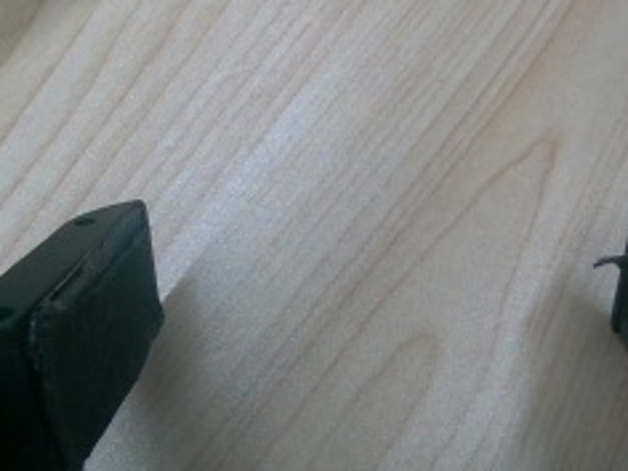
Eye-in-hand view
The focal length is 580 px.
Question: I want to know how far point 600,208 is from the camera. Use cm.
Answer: 10.7 centimeters

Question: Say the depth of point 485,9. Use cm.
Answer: 13.0 centimeters

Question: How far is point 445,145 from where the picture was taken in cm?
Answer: 11.5 centimeters

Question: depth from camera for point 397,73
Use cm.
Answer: 12.3 centimeters

